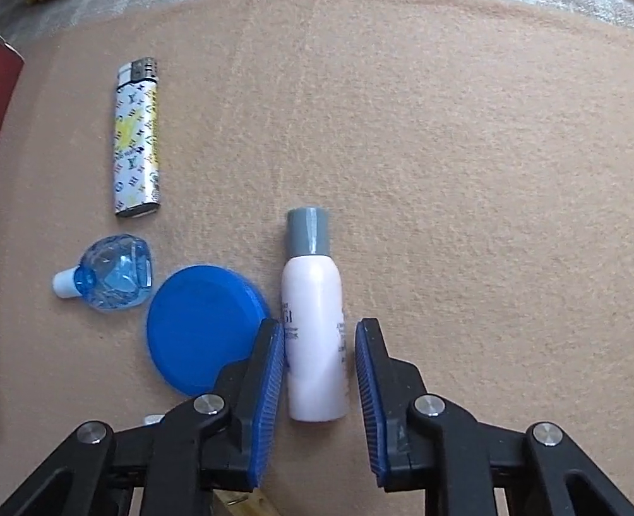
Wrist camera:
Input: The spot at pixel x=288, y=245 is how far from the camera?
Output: 5.8in
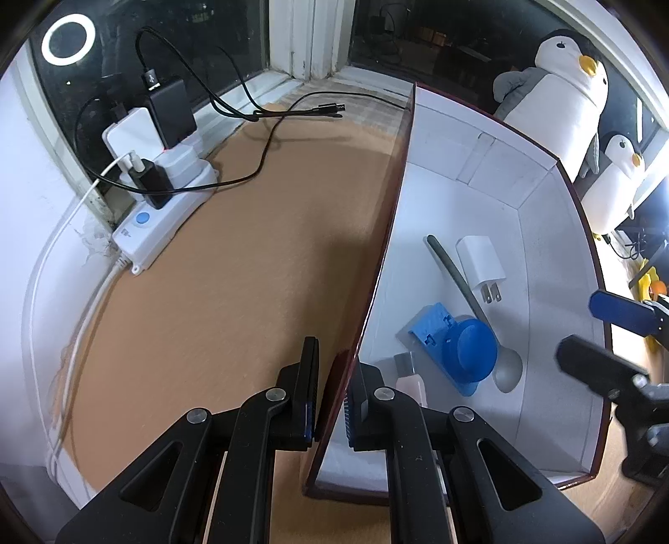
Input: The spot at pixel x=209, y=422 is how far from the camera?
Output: 2.5in
